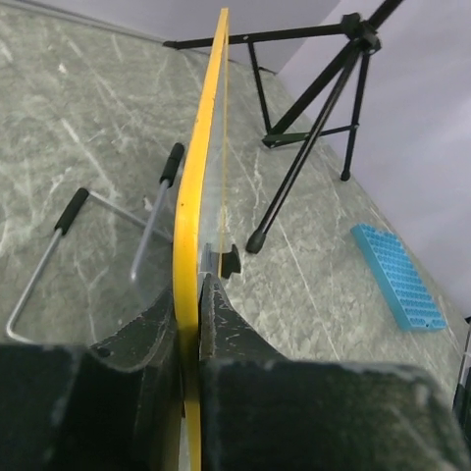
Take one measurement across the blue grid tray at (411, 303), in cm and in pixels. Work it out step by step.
Physical size ≈ 19.4 cm
Edges: (366, 225), (426, 330)
Size in the image = √((426 - 366)² + (330 - 225)²) = 121 px
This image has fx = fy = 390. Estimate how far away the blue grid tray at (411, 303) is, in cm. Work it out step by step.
Distance from the camera = focal length · physical size / size in the image = 390 · 19.4 / 121 = 62.5 cm
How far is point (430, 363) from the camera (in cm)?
57.8
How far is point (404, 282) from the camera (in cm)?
63.6
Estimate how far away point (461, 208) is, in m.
0.77
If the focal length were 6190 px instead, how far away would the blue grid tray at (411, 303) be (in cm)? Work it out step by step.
Distance from the camera = focal length · physical size / size in the image = 6190 · 19.4 / 121 = 992.4 cm
